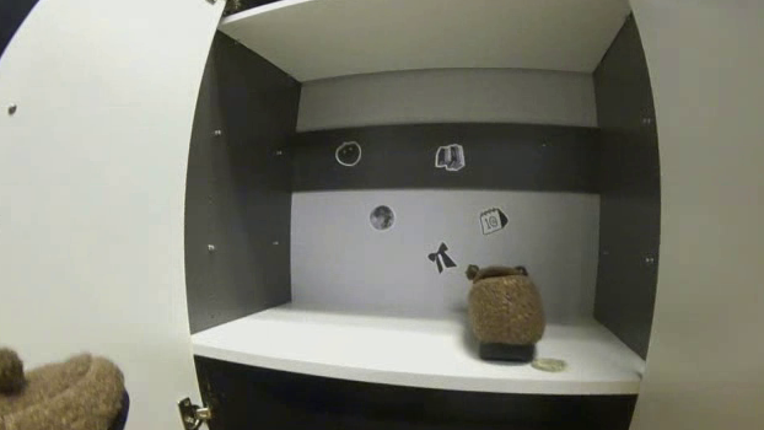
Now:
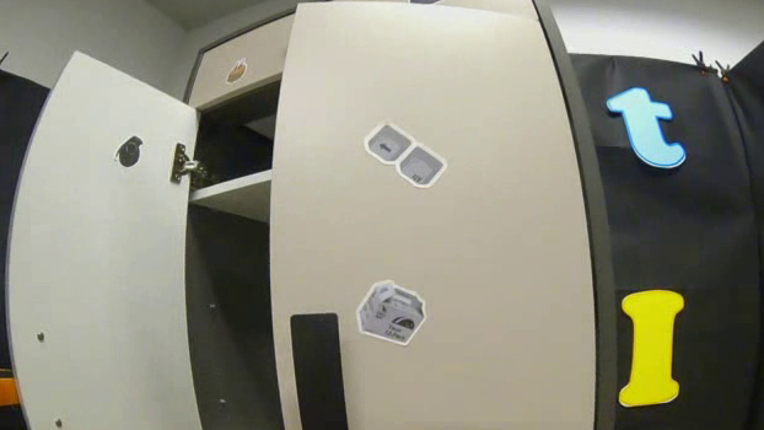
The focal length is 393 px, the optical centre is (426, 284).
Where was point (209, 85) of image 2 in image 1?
out of view
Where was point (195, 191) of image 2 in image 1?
[227, 15]
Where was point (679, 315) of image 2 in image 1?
hidden
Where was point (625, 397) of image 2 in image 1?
hidden
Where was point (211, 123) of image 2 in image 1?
out of view
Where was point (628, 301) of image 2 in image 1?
hidden
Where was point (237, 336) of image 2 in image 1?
[239, 179]
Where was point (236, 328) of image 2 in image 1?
[239, 170]
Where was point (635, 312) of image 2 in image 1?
hidden
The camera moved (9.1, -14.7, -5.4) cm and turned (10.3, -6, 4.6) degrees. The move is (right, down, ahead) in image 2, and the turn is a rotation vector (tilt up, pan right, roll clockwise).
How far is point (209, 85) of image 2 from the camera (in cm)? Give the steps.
Same point in image 1: out of view, so can't triangulate
Depth ≈ 47.3 cm
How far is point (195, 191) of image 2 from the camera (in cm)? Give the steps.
Same point in image 1: (227, 15)
Lens distortion: too large to triangulate
Depth ≈ 49.3 cm
